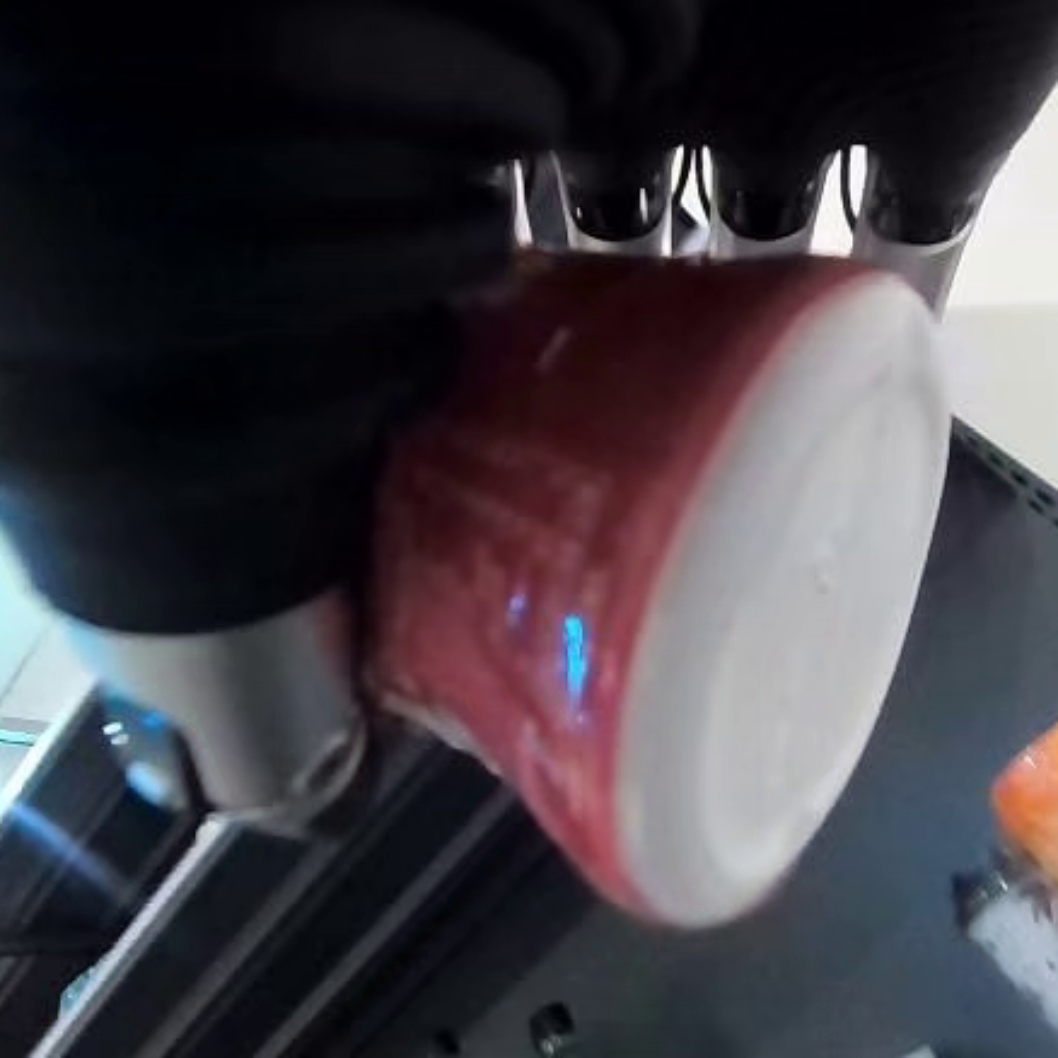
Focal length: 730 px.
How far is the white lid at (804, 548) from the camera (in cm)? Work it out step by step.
True span ≈ 6.8 cm
Edges: (665, 920), (904, 284)
Apparent span = sqrt((904 - 665)^2 + (920 - 284)^2) = 679 px
Depth = focal length * true span / apparent span = 730 * 6.8 / 679 = 7.3 cm
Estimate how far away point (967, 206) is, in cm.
9.6
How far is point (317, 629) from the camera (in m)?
0.069
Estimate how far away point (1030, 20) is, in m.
0.064
